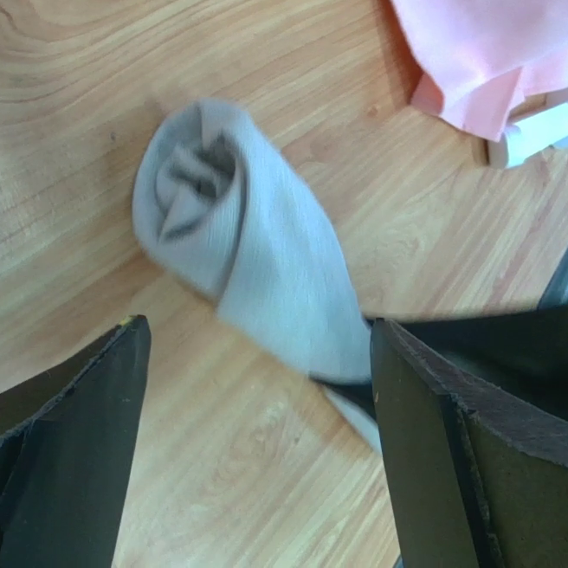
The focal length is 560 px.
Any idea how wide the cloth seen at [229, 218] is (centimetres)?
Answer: Looks like 5.4 centimetres.
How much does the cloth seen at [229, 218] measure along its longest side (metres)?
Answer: That's around 0.128 metres.
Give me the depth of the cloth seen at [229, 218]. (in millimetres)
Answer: The camera is 186 millimetres from the cloth seen at [229, 218].
